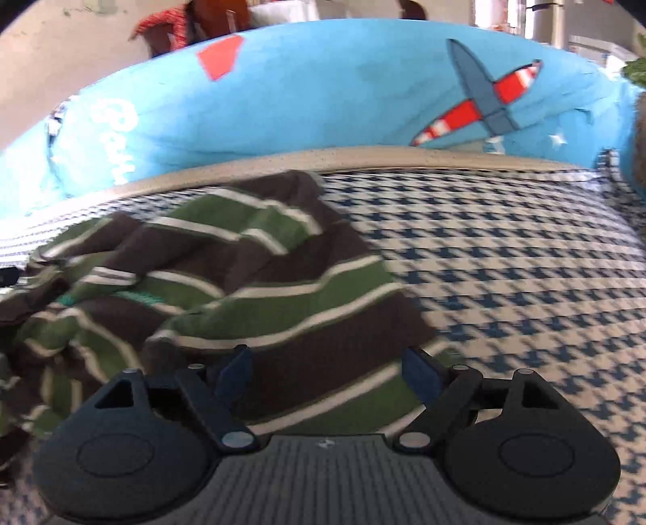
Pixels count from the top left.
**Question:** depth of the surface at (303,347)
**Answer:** 0.163 metres

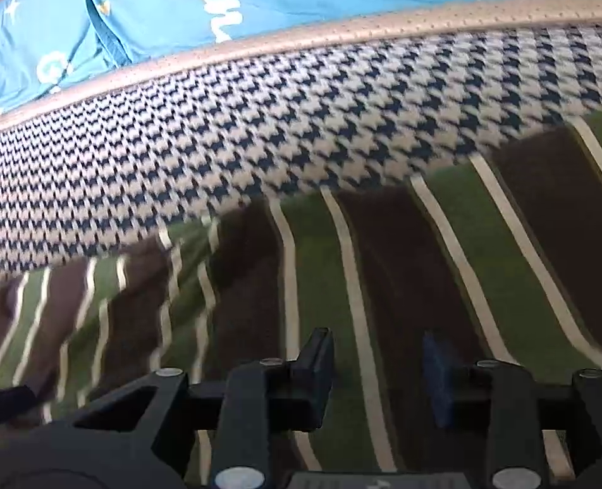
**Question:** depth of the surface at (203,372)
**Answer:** 0.203 metres

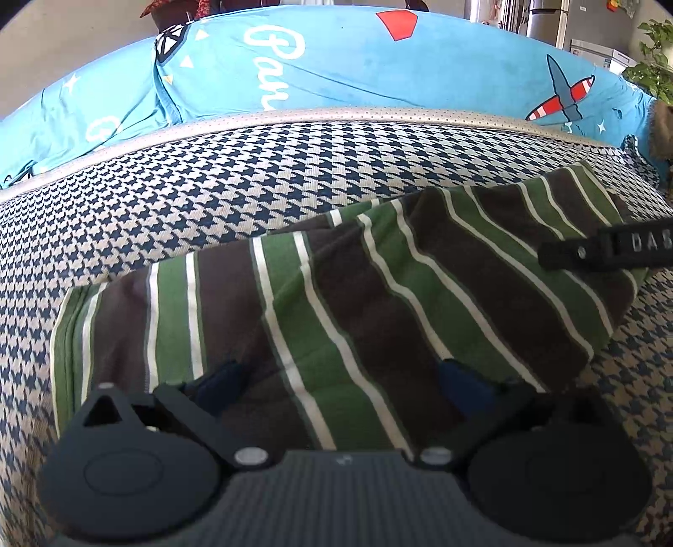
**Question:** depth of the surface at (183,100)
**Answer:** 0.341 metres

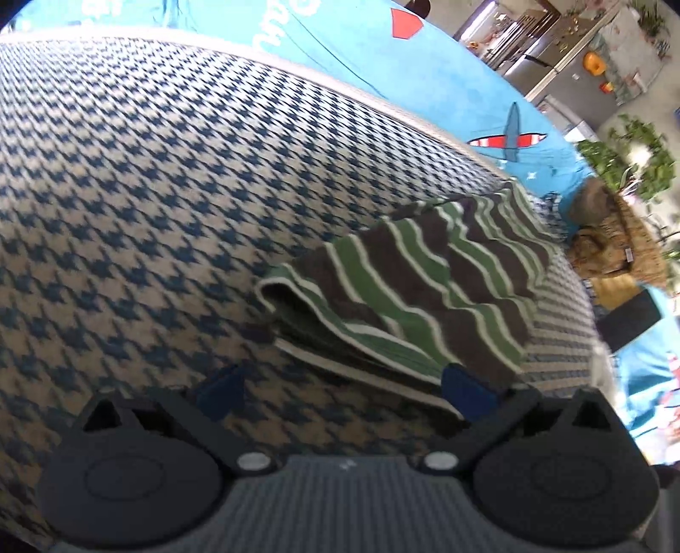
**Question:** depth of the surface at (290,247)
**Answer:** 0.217 metres

